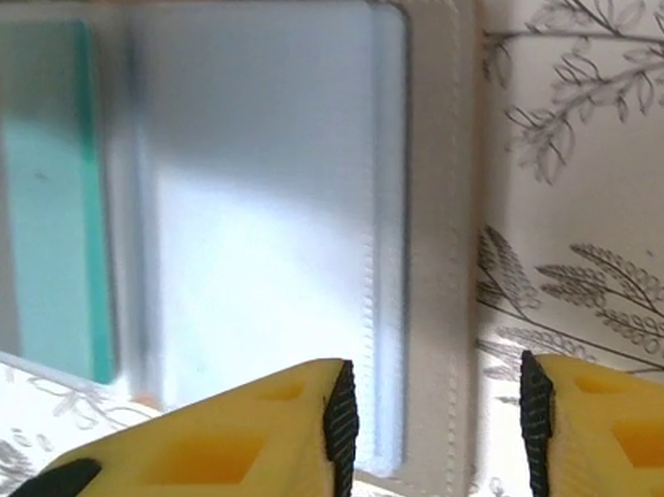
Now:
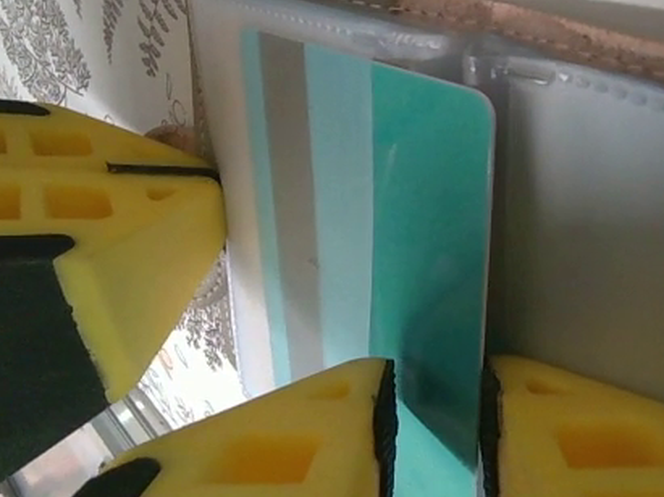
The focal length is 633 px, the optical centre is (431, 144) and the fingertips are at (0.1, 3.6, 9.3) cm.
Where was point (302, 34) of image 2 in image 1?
[5, 20]
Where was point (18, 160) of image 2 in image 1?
out of view
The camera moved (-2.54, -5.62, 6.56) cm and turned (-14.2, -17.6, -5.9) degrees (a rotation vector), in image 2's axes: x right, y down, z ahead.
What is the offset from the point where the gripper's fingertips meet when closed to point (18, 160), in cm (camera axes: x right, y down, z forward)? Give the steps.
Same point in image 1: out of view, so can't triangulate
Estimated depth ≈ 10.9 cm
Right of the camera = (x − centre x) × depth / focal length = (18 − 431) × 10.9 / 633 = -7.1 cm
Down from the camera = (y − centre y) × depth / focal length = (160 − 144) × 10.9 / 633 = 0.3 cm
From the fingertips = (right, down, depth) − fingertips = (-7.1, 0.3, 10.9) − (0.1, 3.6, 9.3) = (-7.2, -3.3, 1.6) cm
Would the fingertips close on that exact spot? no
